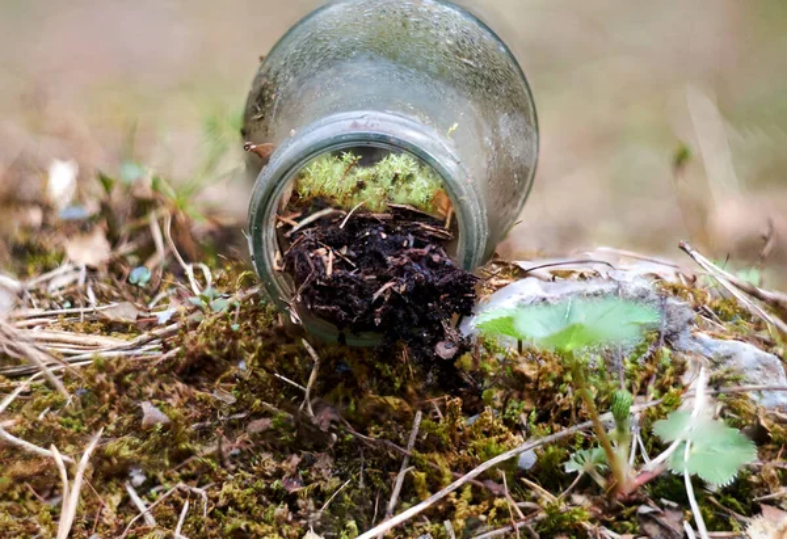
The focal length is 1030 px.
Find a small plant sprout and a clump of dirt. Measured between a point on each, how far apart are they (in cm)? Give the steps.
Small plant sprout: pixel (678, 429), depth ≈ 30.7 cm
Clump of dirt: pixel (383, 278), depth ≈ 31.8 cm
Difference in the image plane ≈ 9.9 cm
Depth difference = 31.8 - 30.7 = 1.1 cm
Distance = √(difference in the image plane² + depth difference²) = √(9.9² + 1.1²) = 10.0 cm
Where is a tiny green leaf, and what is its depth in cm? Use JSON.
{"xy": [573, 323], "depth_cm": 28.6}
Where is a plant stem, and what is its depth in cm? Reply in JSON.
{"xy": [598, 425], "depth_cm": 29.4}
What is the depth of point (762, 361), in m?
0.338
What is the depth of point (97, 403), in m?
0.336
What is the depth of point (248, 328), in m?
0.357
